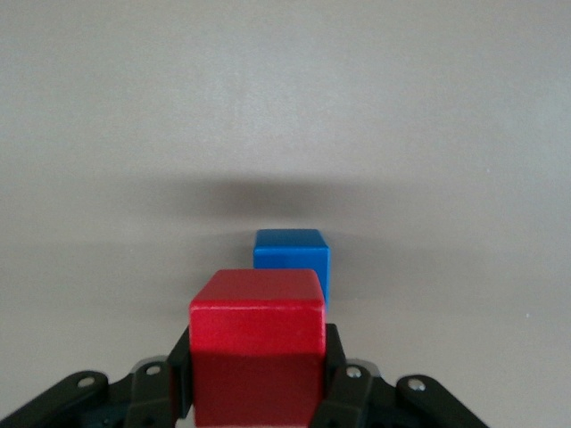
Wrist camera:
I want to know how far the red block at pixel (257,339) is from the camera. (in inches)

Approx. 5.0 inches

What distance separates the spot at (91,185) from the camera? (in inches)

Approx. 9.9 inches

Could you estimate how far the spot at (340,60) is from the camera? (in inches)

Approx. 9.6 inches

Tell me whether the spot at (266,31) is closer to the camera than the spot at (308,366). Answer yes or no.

No

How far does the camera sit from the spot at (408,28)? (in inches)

Approx. 9.6 inches

